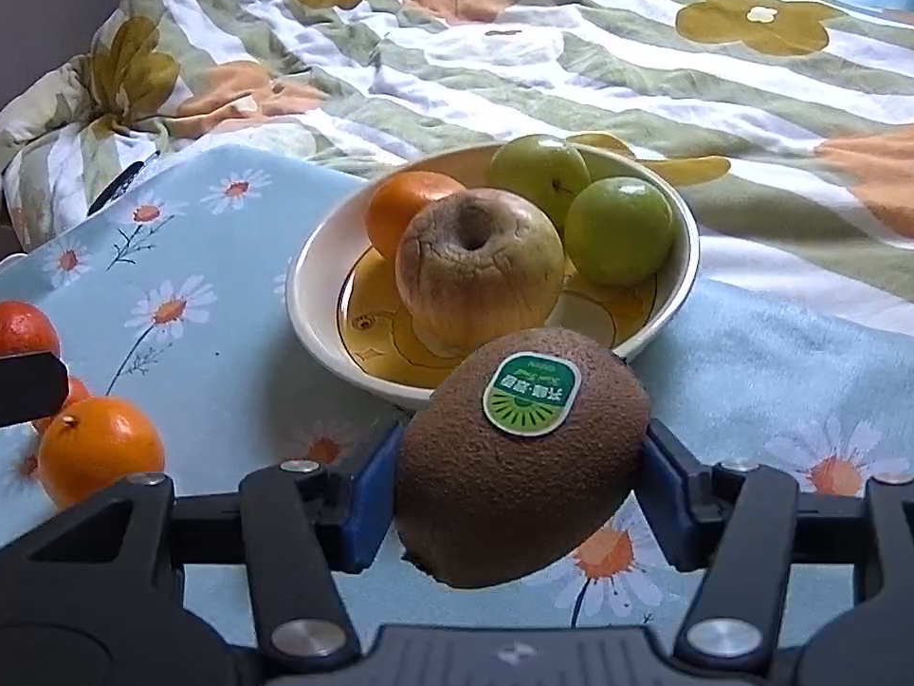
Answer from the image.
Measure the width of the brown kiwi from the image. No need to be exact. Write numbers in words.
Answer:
Two inches
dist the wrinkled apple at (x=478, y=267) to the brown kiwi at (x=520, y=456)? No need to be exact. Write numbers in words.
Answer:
Seven inches
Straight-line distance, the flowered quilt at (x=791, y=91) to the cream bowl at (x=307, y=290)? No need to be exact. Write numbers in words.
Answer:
Thirty inches
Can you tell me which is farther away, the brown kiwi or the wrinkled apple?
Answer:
The wrinkled apple
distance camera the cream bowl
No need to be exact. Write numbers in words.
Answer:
Thirteen inches
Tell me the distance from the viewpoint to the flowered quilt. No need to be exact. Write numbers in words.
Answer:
Thirty-four inches
